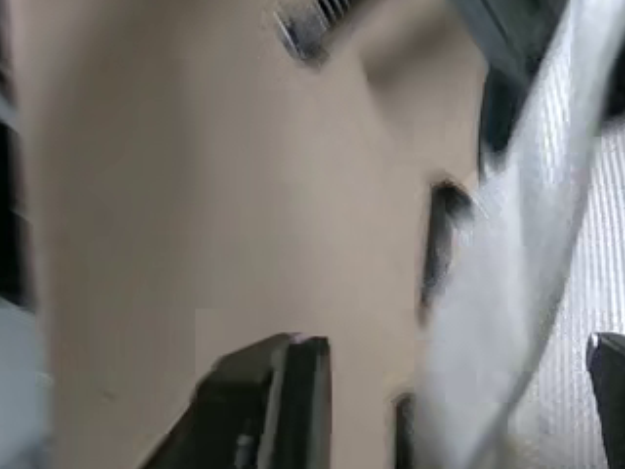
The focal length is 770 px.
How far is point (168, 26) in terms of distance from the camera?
11.70 inches

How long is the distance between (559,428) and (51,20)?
31.0cm

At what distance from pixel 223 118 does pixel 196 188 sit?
2.6 centimetres

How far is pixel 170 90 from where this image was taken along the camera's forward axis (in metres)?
0.287

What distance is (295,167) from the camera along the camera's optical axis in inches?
9.59

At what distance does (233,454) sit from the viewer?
0.067 meters

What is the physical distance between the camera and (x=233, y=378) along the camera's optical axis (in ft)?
0.249

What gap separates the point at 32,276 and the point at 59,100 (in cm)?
7.3

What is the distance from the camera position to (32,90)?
340 millimetres

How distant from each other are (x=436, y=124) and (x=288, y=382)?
0.500ft

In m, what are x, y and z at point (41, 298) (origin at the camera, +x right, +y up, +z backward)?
(-0.103, -0.025, -0.301)

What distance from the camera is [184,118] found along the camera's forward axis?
279 millimetres

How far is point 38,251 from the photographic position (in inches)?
12.19

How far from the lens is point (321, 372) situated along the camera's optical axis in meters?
0.080

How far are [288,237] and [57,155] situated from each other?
0.127 meters

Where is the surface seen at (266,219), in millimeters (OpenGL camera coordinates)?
(-14, 4, -245)

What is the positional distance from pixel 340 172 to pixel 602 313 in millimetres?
141

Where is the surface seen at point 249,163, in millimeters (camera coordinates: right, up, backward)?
(-20, 23, -256)
